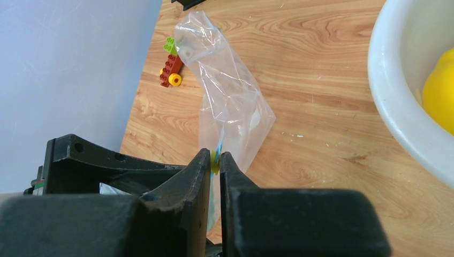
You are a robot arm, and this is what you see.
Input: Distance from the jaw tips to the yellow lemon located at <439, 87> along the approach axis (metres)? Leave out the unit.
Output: 0.050
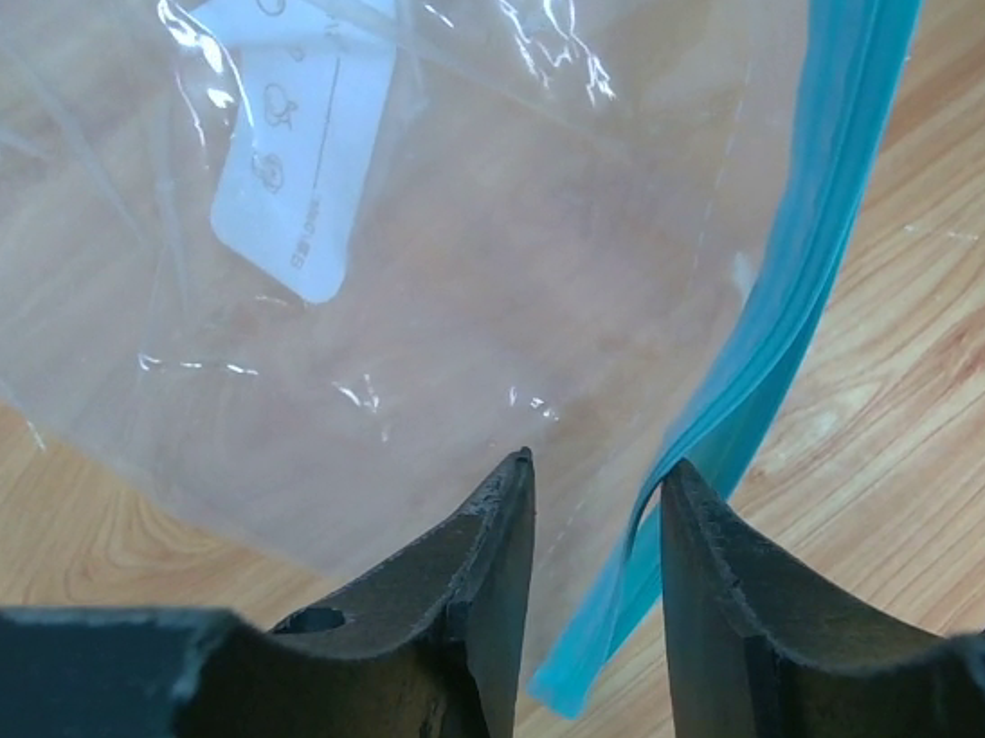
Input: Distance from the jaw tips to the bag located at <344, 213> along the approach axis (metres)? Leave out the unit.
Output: 0.086
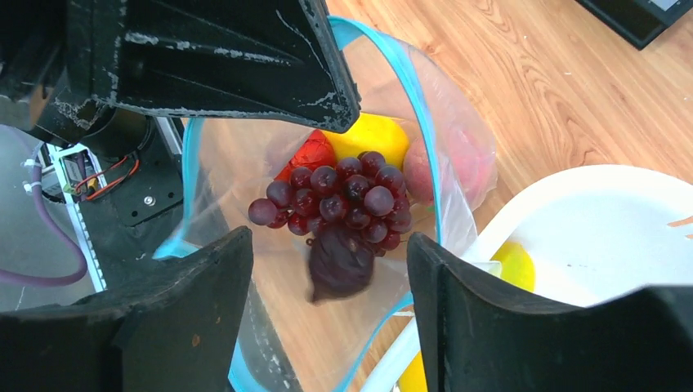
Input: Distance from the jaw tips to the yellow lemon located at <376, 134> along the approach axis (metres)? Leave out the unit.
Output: 0.160
